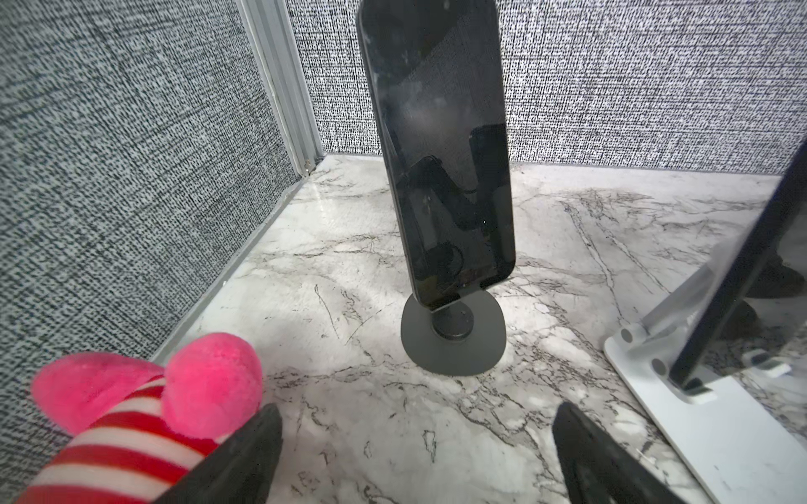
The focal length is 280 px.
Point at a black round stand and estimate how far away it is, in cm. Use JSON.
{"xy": [455, 340], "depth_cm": 21.5}
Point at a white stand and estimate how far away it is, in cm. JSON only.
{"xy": [744, 457], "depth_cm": 15.5}
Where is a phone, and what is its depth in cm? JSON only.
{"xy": [427, 43], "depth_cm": 13.1}
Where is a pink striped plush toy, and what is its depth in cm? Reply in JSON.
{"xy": [147, 417], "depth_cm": 12.2}
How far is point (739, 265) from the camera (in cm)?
11.3
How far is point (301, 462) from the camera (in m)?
0.168
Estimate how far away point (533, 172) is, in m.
0.379
